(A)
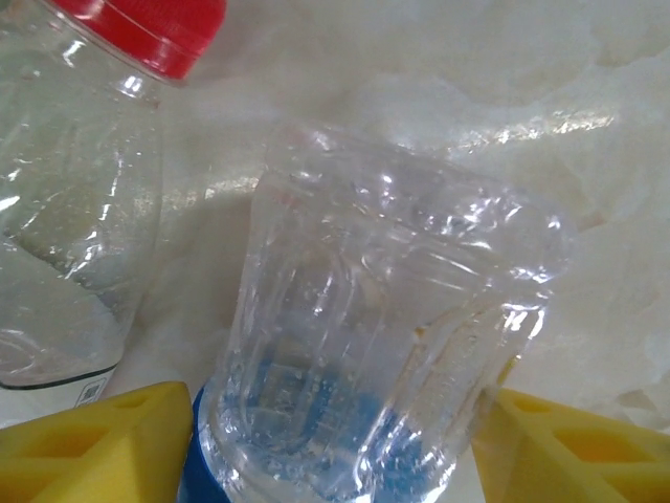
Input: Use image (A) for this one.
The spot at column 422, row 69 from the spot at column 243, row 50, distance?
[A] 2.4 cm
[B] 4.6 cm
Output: B
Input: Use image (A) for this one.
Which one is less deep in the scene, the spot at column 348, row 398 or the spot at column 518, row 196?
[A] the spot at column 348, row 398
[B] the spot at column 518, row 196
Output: A
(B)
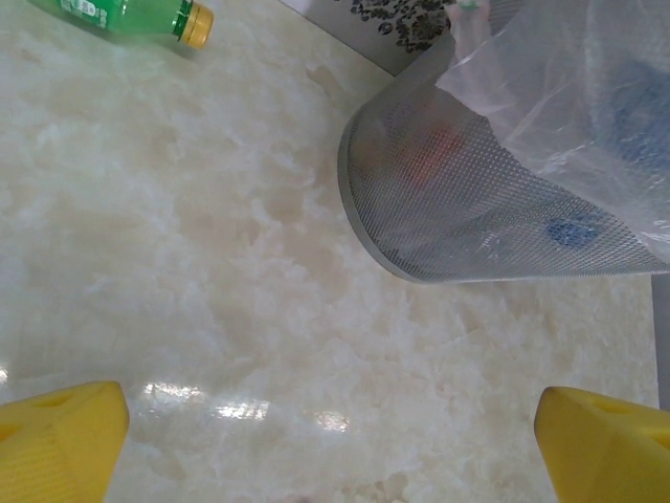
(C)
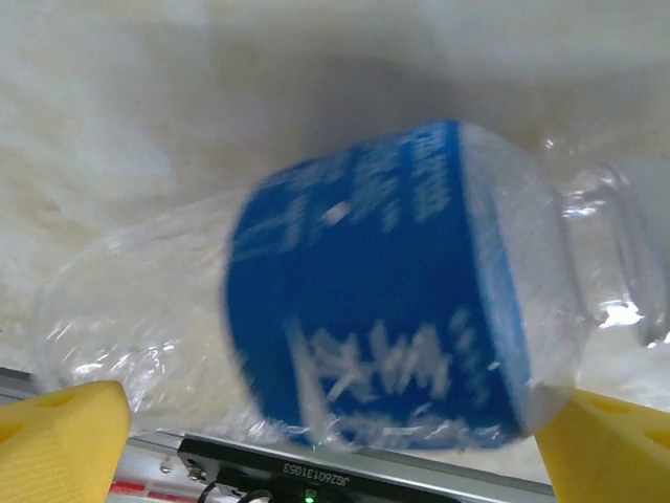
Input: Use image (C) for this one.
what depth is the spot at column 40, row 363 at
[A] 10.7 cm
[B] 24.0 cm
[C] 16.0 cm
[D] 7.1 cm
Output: B
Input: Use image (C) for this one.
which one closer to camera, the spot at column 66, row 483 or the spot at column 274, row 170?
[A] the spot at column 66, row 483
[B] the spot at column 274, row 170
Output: A
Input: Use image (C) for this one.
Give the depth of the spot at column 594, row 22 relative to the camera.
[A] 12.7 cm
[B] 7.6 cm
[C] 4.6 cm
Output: B
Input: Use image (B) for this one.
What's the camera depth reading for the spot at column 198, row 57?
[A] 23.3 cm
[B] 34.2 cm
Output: B
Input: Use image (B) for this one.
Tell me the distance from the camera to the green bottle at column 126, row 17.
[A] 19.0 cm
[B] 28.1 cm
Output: B
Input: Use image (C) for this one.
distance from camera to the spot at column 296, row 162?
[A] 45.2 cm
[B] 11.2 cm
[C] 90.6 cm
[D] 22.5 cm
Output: B
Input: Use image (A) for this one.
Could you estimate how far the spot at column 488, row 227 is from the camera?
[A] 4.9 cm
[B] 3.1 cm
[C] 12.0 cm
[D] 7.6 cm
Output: C
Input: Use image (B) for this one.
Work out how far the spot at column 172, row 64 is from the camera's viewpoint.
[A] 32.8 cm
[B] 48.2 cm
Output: A
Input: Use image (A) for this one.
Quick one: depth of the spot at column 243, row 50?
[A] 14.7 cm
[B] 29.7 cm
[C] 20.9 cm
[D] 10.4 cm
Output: D
